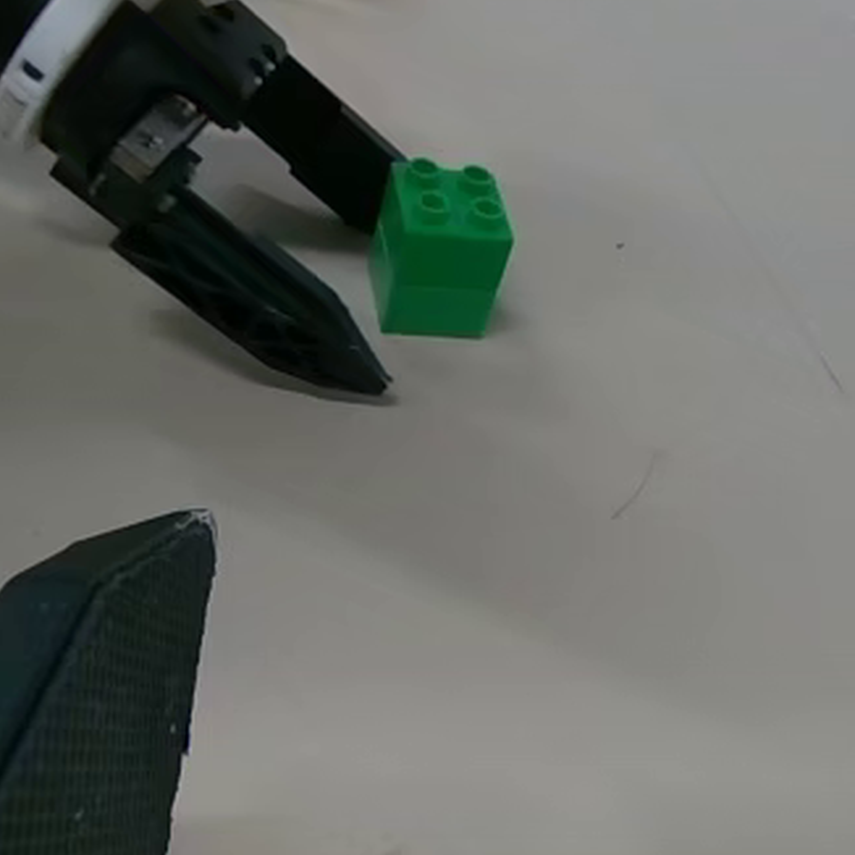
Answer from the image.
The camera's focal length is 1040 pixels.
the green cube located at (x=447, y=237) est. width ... 3.8 centimeters.
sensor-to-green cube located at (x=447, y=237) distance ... 27.4 centimeters.
